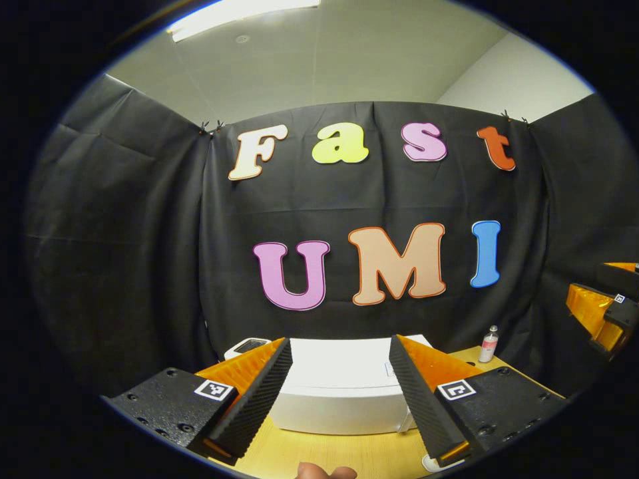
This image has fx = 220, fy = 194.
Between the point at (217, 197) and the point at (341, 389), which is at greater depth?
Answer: the point at (217, 197)
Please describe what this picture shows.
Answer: A wrist-style camera view shows two black and orange gripper fingers in front of a white box-shaped object on a wooden table, with colourful letters on a black curtain behind it.
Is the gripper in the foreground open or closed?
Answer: It is open.
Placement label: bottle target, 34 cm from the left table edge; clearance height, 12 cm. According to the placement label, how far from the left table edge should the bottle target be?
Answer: 34 cm
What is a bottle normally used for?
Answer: A bottle is normally used for holding liquids.
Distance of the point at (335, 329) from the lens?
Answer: 27 inches
